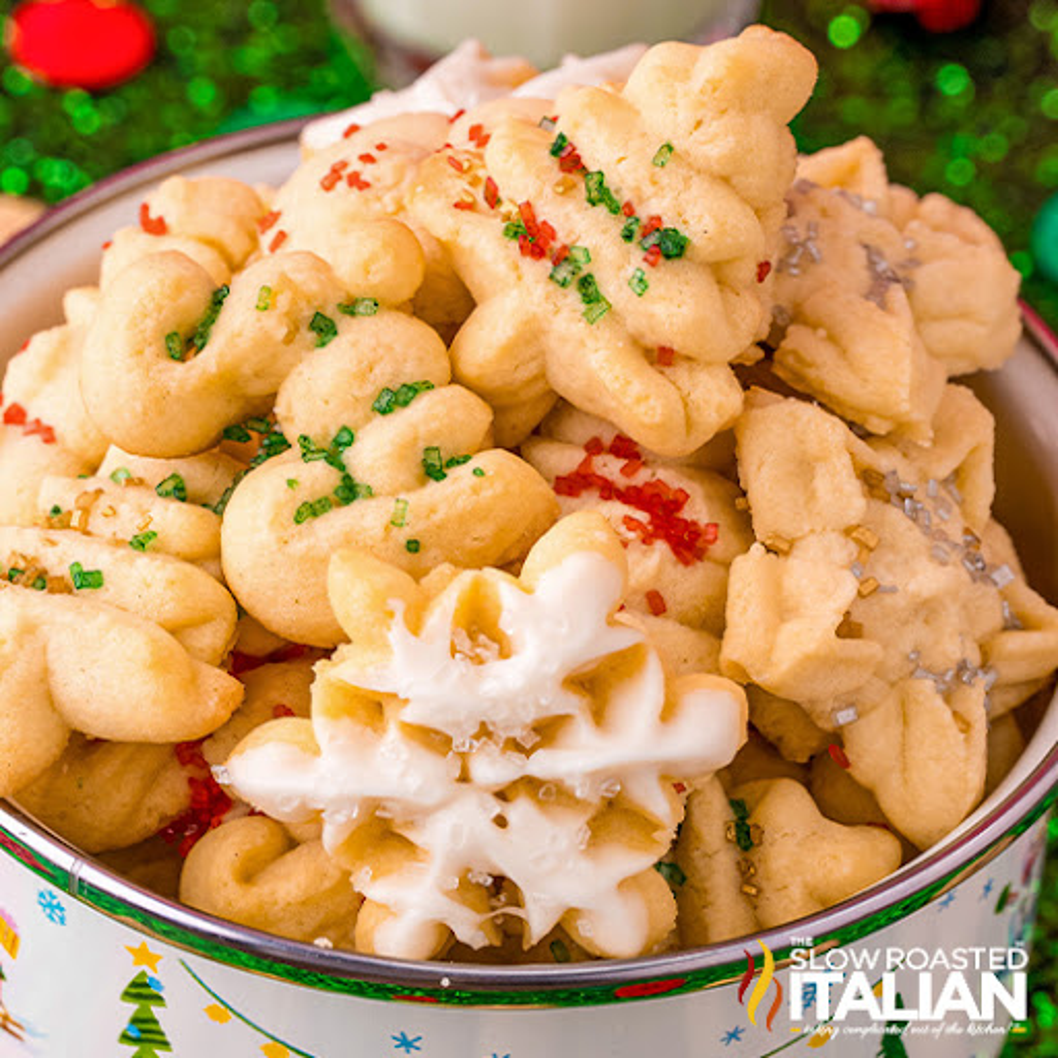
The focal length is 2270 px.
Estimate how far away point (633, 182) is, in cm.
21.0
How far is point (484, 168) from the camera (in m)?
0.22
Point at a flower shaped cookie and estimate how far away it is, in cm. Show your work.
Location: (496, 753)
Opposite edges: (232, 757), (736, 749)
Span in pixels = sqrt((736 - 232)^2 + (757 - 749)^2) = 504 px
Actual span: about 4.3 cm
Depth = focal length * actual span / span in pixels = 2270 * 4.3 / 504 = 19.4 cm
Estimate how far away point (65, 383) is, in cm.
23.2
